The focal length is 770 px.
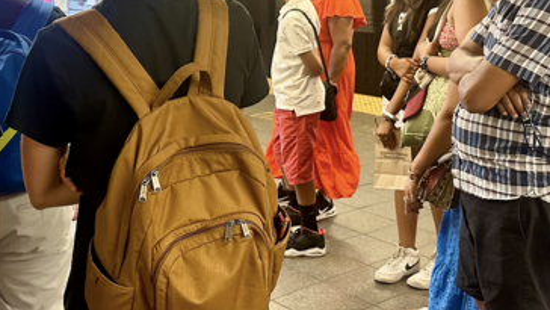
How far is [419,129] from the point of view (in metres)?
3.17

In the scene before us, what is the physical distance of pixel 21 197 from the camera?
2177mm

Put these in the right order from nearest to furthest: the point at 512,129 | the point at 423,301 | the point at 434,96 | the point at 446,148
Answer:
the point at 512,129 < the point at 446,148 < the point at 434,96 < the point at 423,301

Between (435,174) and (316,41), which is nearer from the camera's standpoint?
(435,174)

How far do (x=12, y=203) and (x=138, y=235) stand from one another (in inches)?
40.1

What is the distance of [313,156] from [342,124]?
1.18 ft

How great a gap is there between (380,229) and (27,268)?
299 centimetres

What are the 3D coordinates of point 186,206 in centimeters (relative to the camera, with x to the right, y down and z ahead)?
(-15, 9, 133)

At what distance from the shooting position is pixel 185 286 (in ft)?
4.29

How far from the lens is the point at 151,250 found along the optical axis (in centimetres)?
129

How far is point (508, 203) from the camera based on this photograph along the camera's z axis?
2.26 m

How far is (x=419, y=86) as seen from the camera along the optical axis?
3.28 metres

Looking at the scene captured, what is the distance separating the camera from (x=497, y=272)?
7.57 feet

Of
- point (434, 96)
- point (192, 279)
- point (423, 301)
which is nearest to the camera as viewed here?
point (192, 279)

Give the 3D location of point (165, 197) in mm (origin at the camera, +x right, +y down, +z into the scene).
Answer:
(-187, 72, 1309)

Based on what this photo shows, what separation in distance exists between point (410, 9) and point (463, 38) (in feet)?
3.46

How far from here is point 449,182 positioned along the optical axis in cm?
275

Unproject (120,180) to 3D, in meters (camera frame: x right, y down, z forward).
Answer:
(-0.27, 0.04, 1.31)

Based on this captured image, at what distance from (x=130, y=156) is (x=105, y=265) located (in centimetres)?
21

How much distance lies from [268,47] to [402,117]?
7.39 meters

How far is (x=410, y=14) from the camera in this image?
12.4ft

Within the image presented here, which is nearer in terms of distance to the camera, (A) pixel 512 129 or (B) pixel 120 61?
(B) pixel 120 61
